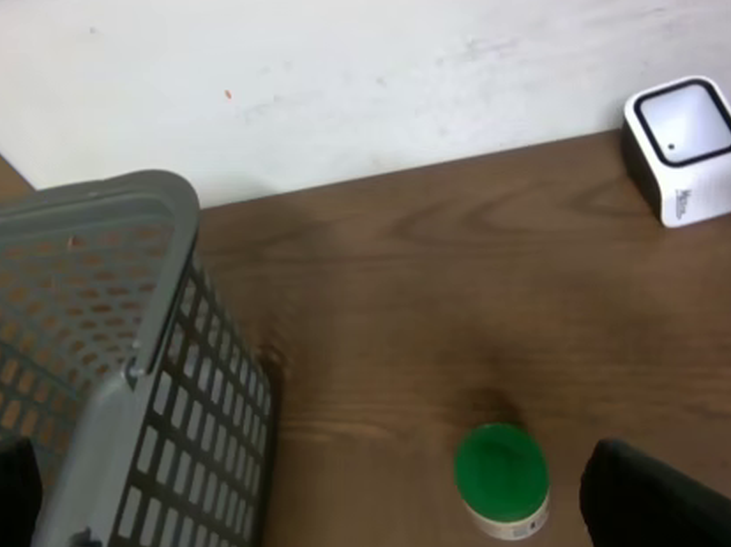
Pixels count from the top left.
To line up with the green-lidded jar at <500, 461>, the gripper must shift right.
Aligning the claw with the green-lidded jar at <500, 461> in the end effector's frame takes 14.0 cm to the right and 23.6 cm down.
